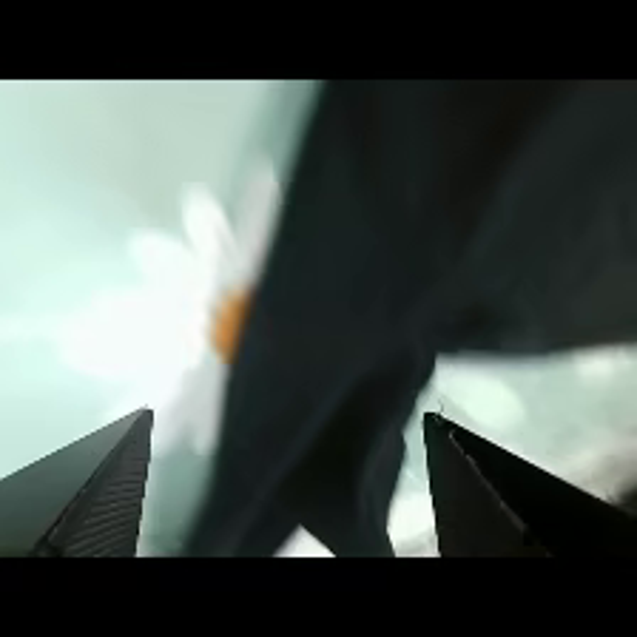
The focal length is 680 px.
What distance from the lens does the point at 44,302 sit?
0.631ft

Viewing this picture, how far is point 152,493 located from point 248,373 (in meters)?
0.059

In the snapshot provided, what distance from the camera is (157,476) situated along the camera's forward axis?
25.9 cm

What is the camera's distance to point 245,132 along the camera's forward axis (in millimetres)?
203

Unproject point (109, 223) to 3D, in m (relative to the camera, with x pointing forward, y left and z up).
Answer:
(0.192, 0.052, 0.030)

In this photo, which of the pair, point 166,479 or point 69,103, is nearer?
point 69,103

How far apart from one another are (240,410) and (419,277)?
94mm

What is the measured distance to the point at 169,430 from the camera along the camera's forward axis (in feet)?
0.817

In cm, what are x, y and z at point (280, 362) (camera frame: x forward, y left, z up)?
(26.6, 0.6, -1.3)

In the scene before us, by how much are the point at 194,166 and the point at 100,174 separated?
1.11 inches

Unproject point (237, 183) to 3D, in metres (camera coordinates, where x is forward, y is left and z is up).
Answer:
(0.211, 0.018, 0.045)

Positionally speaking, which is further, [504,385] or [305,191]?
[504,385]

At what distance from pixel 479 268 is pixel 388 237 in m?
0.067

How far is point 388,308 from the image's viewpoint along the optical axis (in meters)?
0.287

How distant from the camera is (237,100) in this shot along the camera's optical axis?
19.6cm

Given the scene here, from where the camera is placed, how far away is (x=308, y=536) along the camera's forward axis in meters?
0.351

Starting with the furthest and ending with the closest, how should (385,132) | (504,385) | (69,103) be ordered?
(504,385) → (385,132) → (69,103)

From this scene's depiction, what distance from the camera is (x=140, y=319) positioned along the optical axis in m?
0.215

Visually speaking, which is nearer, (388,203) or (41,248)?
(41,248)

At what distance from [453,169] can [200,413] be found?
0.441 feet

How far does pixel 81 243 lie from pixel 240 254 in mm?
55

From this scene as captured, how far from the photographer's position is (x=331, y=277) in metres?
0.257

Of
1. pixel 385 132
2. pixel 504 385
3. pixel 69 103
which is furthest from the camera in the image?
pixel 504 385
